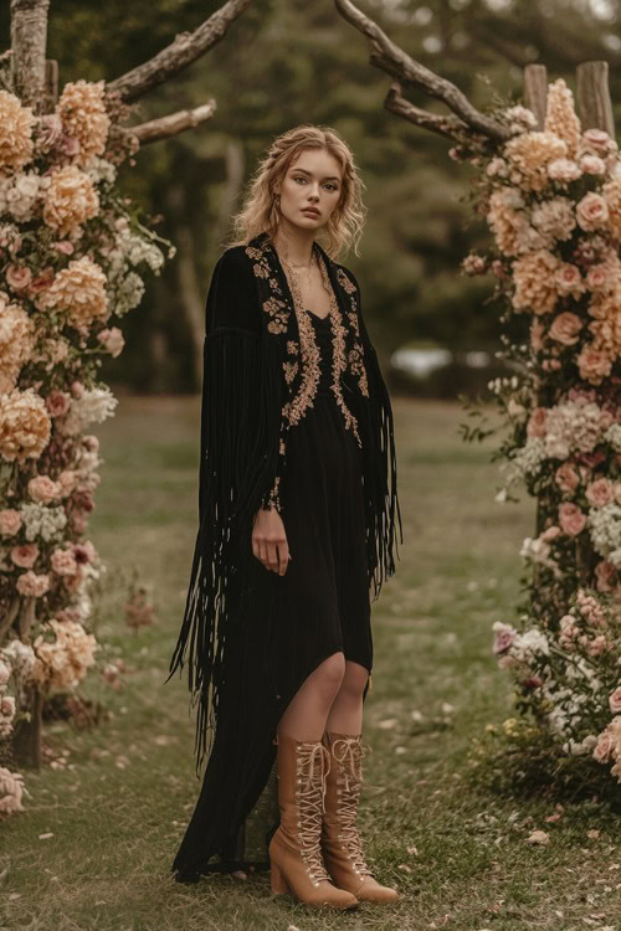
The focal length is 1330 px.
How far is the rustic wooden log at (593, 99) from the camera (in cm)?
516.8
